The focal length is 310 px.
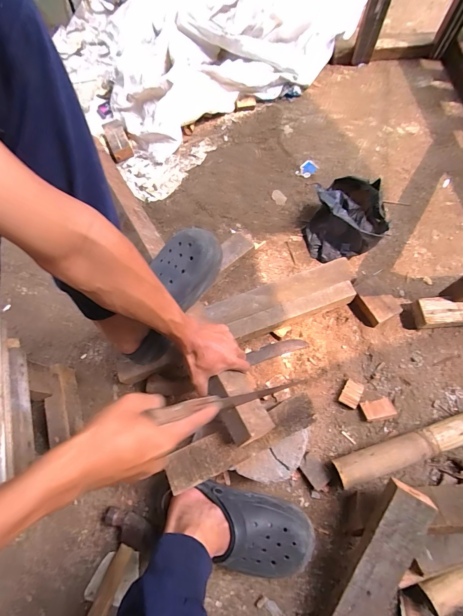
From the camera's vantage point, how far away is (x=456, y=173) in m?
0.83

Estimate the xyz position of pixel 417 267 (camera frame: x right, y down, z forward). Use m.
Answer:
(0.448, -0.099, 0.737)

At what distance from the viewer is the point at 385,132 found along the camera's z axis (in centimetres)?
89.9

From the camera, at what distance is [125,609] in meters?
0.37

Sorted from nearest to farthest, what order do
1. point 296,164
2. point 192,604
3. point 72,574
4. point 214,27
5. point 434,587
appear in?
point 192,604
point 434,587
point 72,574
point 296,164
point 214,27

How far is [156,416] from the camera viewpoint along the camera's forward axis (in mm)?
318

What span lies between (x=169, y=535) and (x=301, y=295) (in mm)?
500

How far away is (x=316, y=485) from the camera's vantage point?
56.4 centimetres

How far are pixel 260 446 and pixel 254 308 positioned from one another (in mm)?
283

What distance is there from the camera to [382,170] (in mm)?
850

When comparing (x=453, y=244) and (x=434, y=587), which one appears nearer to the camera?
(x=434, y=587)

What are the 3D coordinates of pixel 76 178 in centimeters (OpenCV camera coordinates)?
(-16.8, -14.0, 33.1)

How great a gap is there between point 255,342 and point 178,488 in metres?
0.33

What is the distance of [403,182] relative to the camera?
0.83m

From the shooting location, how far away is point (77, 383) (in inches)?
26.77

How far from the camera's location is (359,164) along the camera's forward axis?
85.8 centimetres

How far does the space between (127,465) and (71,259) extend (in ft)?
0.67

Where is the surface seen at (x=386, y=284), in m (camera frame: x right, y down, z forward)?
(0.366, -0.055, 0.723)

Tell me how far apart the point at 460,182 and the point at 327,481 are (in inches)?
32.61

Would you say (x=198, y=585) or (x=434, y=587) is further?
(x=434, y=587)

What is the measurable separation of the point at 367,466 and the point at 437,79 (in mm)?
1172

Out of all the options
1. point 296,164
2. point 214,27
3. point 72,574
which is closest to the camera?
point 72,574

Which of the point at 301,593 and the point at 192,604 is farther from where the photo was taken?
the point at 301,593
